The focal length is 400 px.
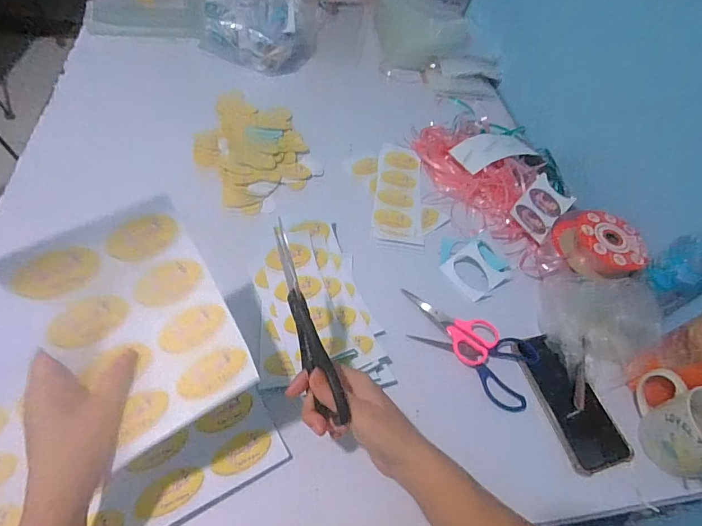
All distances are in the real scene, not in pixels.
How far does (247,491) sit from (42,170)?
21.70 inches

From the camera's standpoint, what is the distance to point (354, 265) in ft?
1.94

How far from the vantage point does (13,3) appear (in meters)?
1.78

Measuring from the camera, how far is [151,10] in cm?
91.9

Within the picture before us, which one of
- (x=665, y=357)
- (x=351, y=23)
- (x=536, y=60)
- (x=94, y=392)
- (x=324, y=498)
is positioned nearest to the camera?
(x=94, y=392)

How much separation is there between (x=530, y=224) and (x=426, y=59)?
1.788 ft

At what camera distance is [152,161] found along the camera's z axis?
697 millimetres

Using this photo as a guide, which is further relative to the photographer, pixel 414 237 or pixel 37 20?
pixel 37 20

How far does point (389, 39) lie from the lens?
3.355 ft

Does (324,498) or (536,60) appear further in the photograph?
(536,60)

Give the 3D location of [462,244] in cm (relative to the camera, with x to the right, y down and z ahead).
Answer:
(17.7, -3.0, 63.8)

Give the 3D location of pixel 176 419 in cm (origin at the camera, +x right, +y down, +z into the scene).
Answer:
(-14.7, 13.2, 34.2)

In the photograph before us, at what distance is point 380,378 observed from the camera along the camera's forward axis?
18.96 inches

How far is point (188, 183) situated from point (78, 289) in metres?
0.35

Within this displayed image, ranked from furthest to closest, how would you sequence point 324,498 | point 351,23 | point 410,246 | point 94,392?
1. point 351,23
2. point 410,246
3. point 324,498
4. point 94,392

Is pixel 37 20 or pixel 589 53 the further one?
pixel 37 20

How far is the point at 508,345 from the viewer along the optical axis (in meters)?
0.55

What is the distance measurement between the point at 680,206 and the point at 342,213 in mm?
482

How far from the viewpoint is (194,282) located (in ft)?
1.29

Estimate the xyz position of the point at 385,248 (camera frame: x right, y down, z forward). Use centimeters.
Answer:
(5.4, -2.2, 62.1)

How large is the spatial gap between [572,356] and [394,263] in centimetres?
27.1

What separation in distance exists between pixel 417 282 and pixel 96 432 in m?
0.42

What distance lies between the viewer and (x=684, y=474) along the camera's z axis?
0.45m
